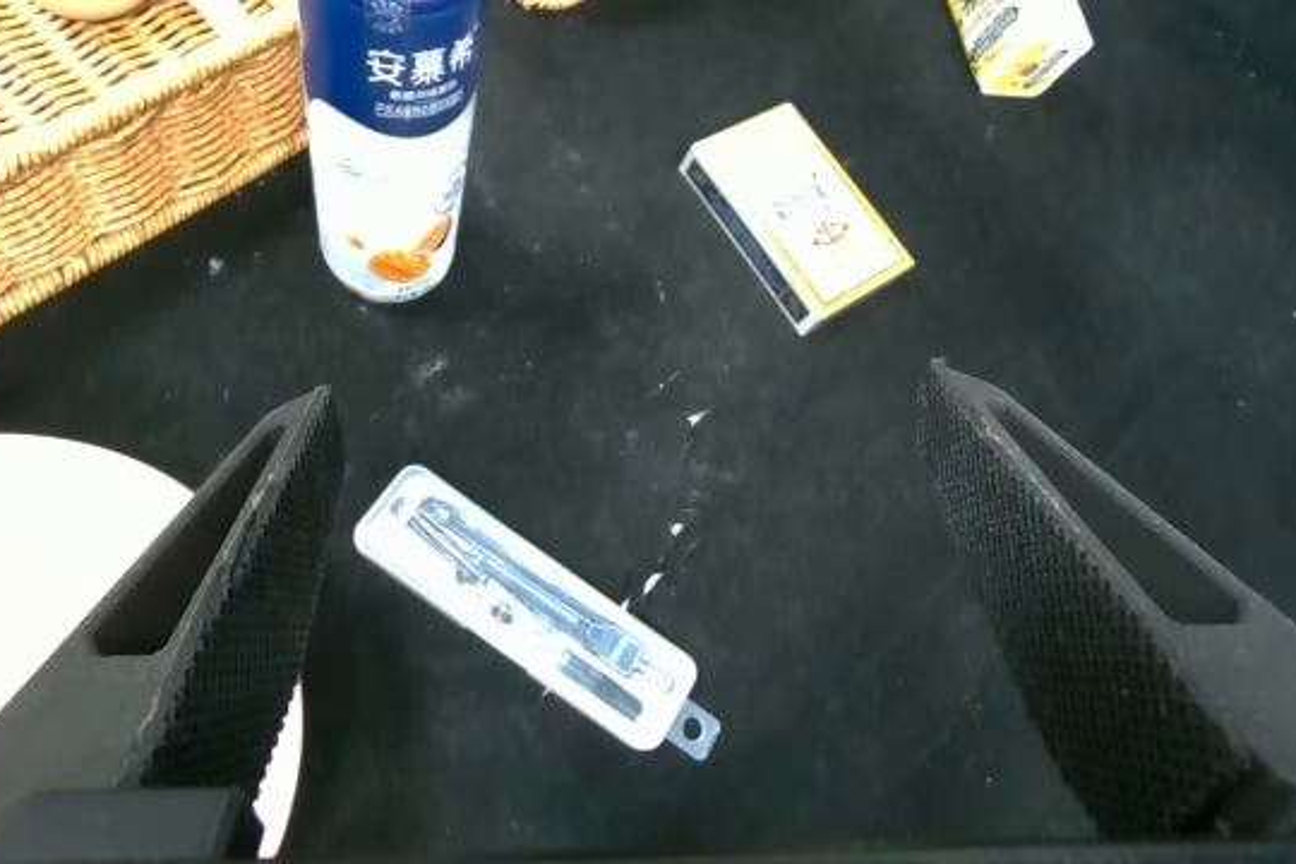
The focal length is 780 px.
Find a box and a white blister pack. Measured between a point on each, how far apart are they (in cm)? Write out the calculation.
Box: pixel (817, 243), depth ~ 33.8 cm
White blister pack: pixel (440, 543), depth ~ 26.5 cm
Offset in the image plane ~ 19.4 cm
Depth offset = 33.8 - 26.5 = 7.3 cm
Total distance = sqrt(offset in the image plane**2 + depth offset**2) = sqrt(19.4**2 + 7.3**2) = 20.7 cm
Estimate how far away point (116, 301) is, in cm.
27.9
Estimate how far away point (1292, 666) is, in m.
0.070
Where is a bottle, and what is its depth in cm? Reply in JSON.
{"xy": [392, 49], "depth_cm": 18.4}
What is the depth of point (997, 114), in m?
0.418
